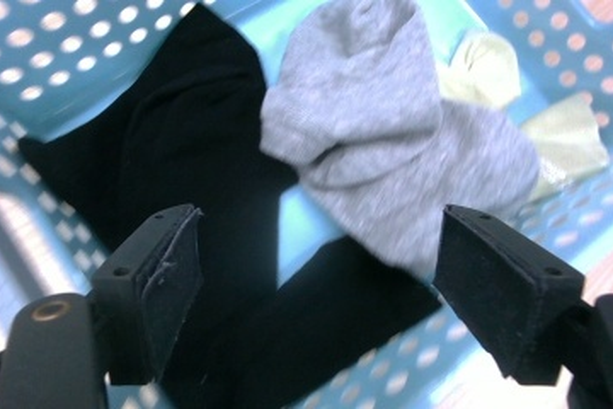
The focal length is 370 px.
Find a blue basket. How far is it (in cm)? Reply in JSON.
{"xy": [31, 62], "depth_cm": 16.5}
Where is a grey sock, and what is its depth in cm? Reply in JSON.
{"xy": [395, 152], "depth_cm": 17.7}
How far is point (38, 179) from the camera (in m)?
0.160
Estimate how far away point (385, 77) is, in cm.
17.4
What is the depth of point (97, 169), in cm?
17.4
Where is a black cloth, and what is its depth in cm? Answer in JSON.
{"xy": [164, 154], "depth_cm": 18.7}
